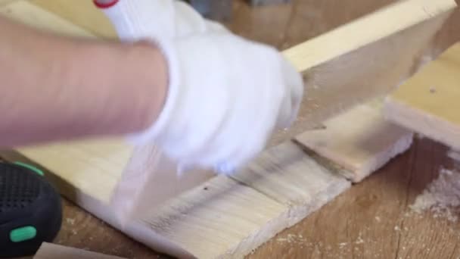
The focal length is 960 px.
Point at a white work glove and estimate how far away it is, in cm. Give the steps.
Location: (222, 100)
Edges: (138, 142), (284, 60)
Span in the image = √((284 − 138)² + (142 − 60)²) = 167 px
Real span ≈ 11.1 cm
Distance = focal length × real span ÷ span in the image = 960 × 11.1 ÷ 167 = 63.8 cm
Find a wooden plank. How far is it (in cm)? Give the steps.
Location: (358, 141)
Edges: (297, 141), (411, 138)
Span in the image = √((411 − 297)² + (141 − 138)²) = 114 px
Real span ≈ 11.2 cm
Distance = focal length × real span ÷ span in the image = 960 × 11.2 ÷ 114 = 94.3 cm
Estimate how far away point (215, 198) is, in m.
0.876
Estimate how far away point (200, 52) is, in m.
0.623
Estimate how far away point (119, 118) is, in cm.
59.6
